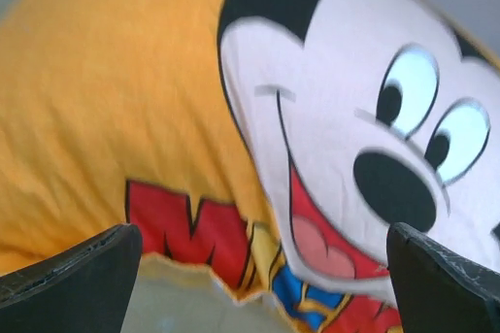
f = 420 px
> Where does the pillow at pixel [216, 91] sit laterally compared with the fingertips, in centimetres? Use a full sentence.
Measured left/right from the fingertips, the pillow at pixel [216, 91] sits 3 centimetres to the left.
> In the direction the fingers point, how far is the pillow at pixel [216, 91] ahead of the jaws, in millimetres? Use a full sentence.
Counting only the direction the gripper points, the pillow at pixel [216, 91] is ahead of the jaw tips by 103 millimetres.
